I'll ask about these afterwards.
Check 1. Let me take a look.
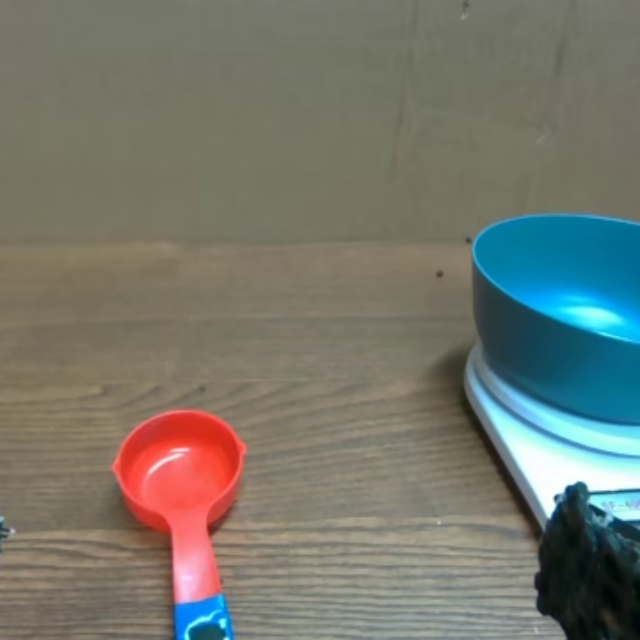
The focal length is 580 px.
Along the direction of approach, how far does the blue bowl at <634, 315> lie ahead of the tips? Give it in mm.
282 mm.
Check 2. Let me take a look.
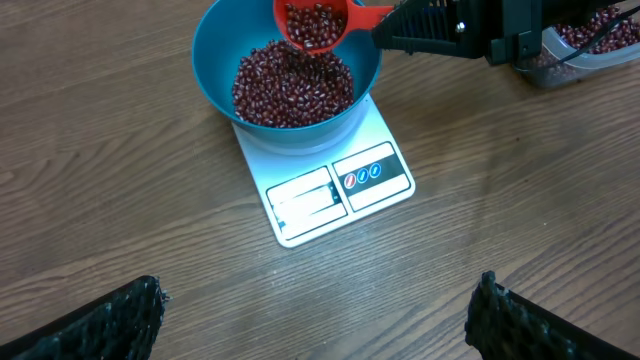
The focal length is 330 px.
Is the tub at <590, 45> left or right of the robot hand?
Right.
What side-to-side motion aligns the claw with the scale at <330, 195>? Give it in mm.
Right 10 mm.
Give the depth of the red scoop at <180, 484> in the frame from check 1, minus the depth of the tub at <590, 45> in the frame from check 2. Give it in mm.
-46 mm.
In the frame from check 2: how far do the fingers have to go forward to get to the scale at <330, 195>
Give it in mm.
217 mm.
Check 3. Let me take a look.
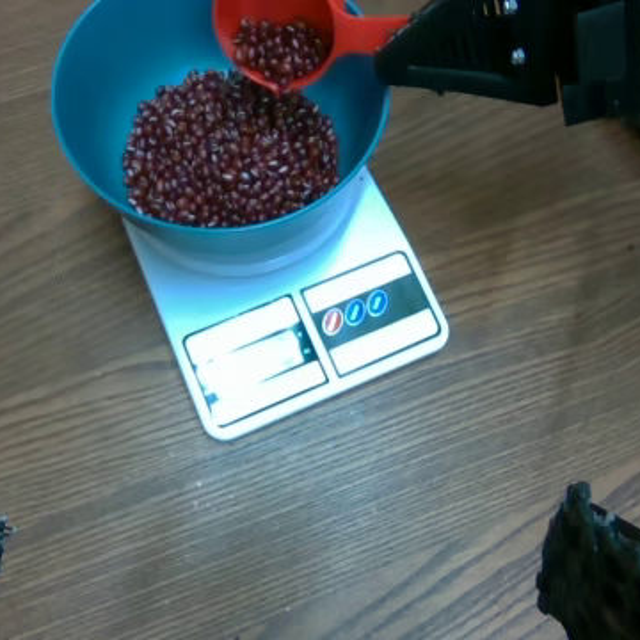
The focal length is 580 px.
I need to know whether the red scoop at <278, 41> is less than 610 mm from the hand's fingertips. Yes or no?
Yes.
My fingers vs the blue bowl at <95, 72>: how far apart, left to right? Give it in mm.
Left 98 mm.
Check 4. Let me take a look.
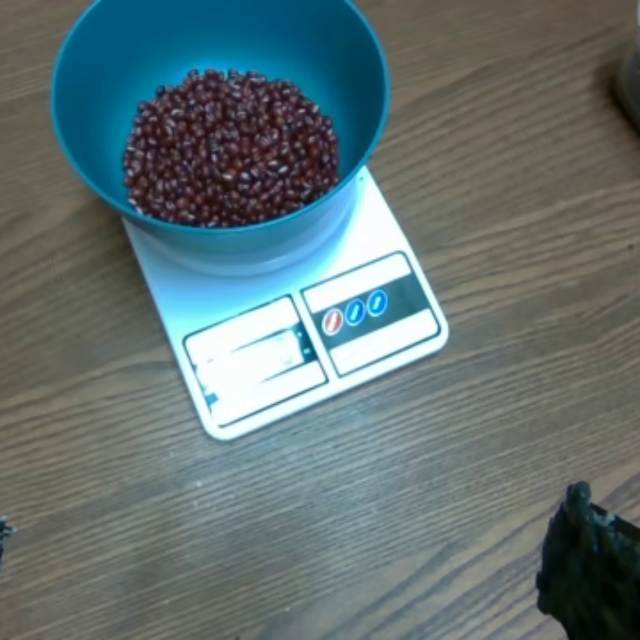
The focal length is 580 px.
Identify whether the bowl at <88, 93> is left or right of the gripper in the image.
Left.
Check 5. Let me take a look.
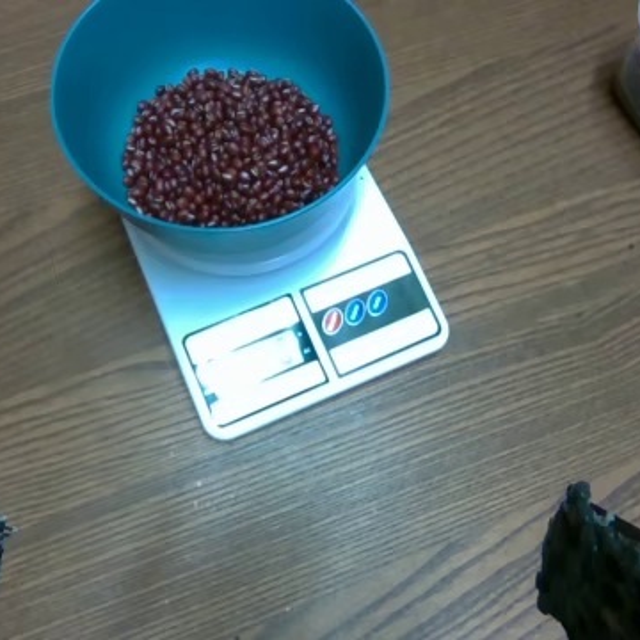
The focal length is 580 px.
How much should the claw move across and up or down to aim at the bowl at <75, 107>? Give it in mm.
Left 105 mm, up 41 mm.
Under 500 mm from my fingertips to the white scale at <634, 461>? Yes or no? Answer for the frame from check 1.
Yes.
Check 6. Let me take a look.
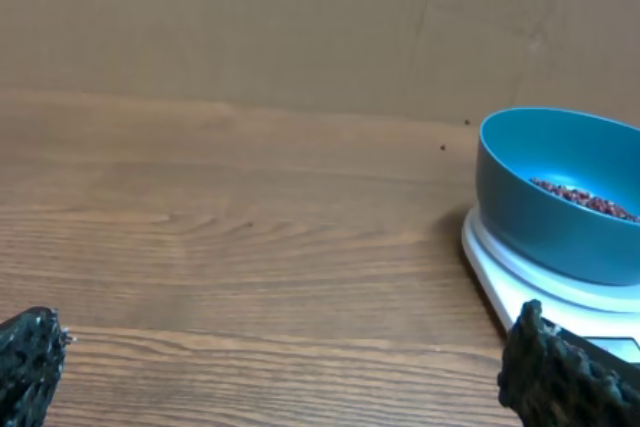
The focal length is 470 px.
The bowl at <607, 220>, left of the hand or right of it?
Right.
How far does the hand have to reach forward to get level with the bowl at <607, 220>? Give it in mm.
153 mm.
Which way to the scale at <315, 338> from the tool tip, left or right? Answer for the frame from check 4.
Right.
